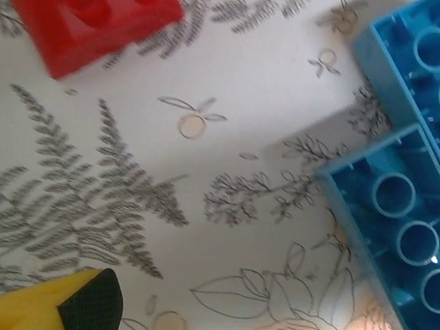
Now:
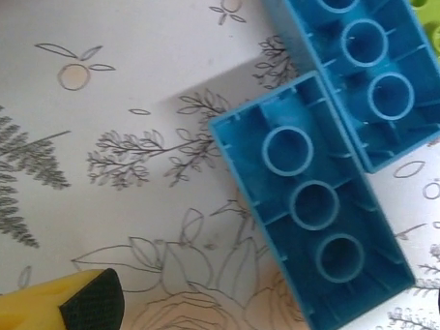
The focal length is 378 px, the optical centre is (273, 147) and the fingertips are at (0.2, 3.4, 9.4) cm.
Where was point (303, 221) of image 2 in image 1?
[406, 257]
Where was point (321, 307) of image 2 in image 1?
out of view
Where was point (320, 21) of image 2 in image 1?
[412, 75]
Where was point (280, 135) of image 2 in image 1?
[387, 180]
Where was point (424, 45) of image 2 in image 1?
out of view
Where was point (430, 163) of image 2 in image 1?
out of view
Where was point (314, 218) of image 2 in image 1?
[415, 254]
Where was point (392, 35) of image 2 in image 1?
out of view
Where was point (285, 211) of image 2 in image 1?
[386, 247]
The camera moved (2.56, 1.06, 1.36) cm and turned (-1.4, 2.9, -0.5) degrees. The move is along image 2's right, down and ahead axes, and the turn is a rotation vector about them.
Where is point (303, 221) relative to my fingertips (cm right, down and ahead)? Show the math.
Same point in image 1: (406, 257)
Lens distortion: small
With the camera's turn undone = (406, 257) rotated by (1.4, -2.9, 0.5) degrees = (383, 246)
Disparity in x = 383 - 303 = 80 px
Pixels from centre = 383 - 273 = 110 px
Depth = (focal length × move right - pixels from centre × move ahead) / disparity = (378 × 2.56 - 110 × 1.36) / 80 = (967.68 - 149.6) / 80 = 818.08 / 80 = 10.2 cm
Right of the camera = (x - centre x) × depth / focal length = (303 - 273) × 10.2 / 378 = 0.8 cm
Down from the camera = (y - centre y) × depth / focal length = (221 - 147) × 10.2 / 378 = 2.0 cm
Offset = (right, down, depth) - fingertips = (0.8, 2.0, 10.2) - (0.2, 3.4, 9.4) = (0.6, -1.4, 0.8) cm
Would closing now pinch that exact spot? maybe
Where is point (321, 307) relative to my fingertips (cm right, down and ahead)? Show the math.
Same point in image 1: out of view, so can't triangulate
Depth by eye ≈ 10.2 cm
Right of the camera = (x - centre x) × depth / focal length = (321 - 273) × 10.2 / 378 = 1.3 cm
Down from the camera = (y - centre y) × depth / focal length = (307 - 147) × 10.2 / 378 = 4.3 cm
Offset = (right, down, depth) - fingertips = (1.3, 4.3, 10.2) - (0.2, 3.4, 9.4) = (1.1, 0.9, 0.8) cm
Would closing now pinch that exact spot? maybe
